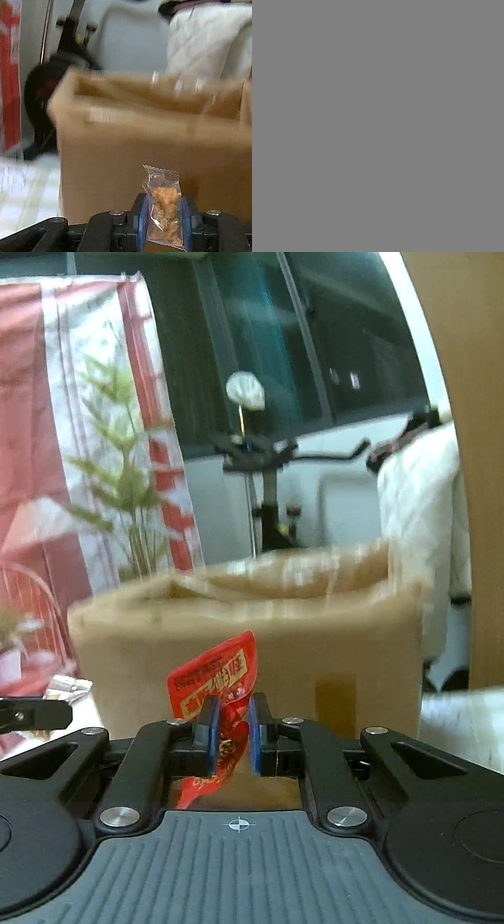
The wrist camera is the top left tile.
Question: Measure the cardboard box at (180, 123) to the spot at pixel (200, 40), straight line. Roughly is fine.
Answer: 25 inches

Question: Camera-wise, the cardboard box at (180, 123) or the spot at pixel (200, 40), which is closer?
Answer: the cardboard box at (180, 123)

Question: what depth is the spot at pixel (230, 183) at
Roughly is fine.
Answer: 10 inches

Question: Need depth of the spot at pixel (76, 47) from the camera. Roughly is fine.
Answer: 46 inches

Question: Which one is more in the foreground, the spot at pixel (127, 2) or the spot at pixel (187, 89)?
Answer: the spot at pixel (187, 89)

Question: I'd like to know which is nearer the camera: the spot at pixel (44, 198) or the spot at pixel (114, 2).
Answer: the spot at pixel (44, 198)

